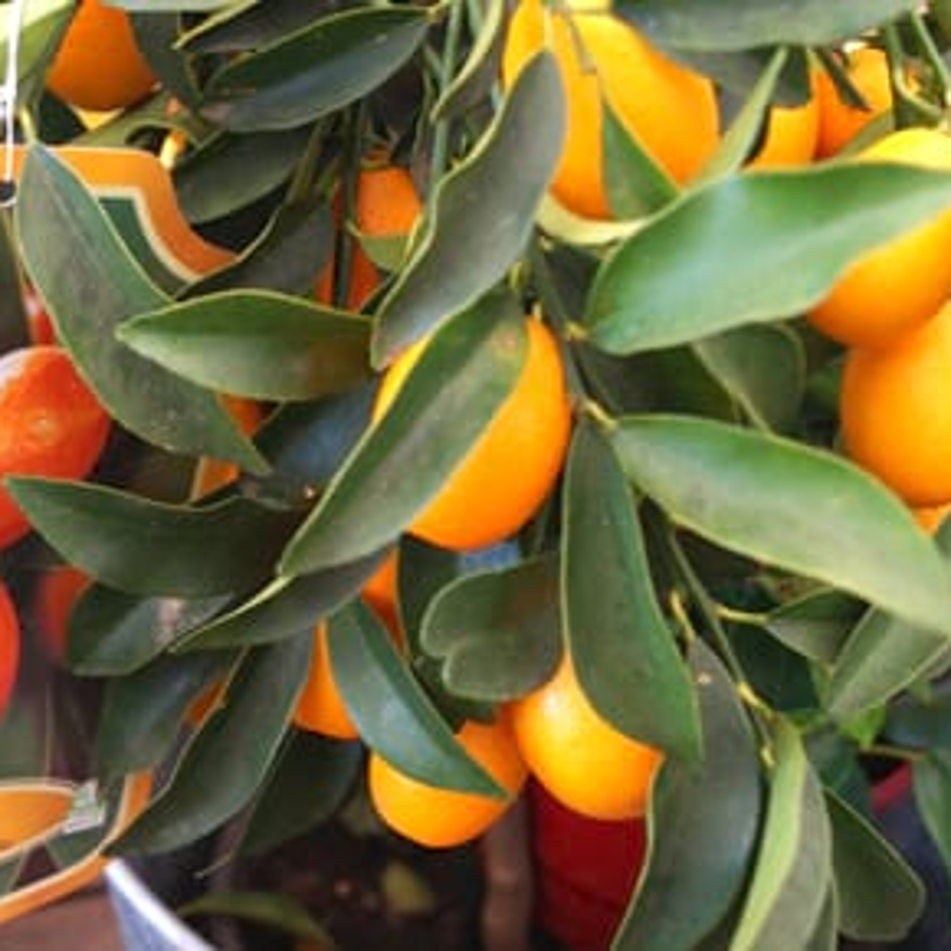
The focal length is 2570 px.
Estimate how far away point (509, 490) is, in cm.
43.4
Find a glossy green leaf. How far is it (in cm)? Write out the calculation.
Pixel: (749, 247)
Edge pixels: (588, 316), (949, 175)
Span in pixels = sqrt((949 - 588)^2 + (316 - 175)^2) = 388 px
Real span: about 6.0 cm
Depth = focal length * real span / span in pixels = 2570 * 6.0 / 388 = 39.7 cm
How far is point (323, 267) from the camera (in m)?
0.490
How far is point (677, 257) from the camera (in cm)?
40.7
